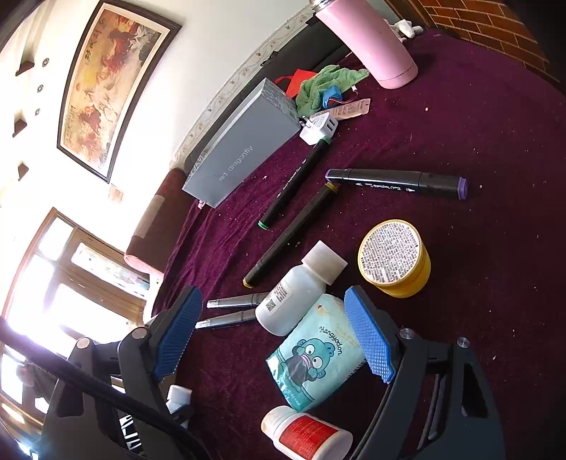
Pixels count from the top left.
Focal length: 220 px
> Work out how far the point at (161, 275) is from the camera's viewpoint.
The camera is 1404 mm from the point at (161, 275).
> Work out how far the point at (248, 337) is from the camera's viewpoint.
The camera is 208 mm from the point at (248, 337).
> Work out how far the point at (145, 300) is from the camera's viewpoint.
The camera is 2860 mm from the point at (145, 300).
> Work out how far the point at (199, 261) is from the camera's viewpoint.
The camera is 431 mm from the point at (199, 261).
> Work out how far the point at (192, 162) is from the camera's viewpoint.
The camera is 1614 mm from the point at (192, 162).
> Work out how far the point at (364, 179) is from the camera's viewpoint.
The camera is 173 mm from the point at (364, 179).
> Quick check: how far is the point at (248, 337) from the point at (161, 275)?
1431 mm or so.
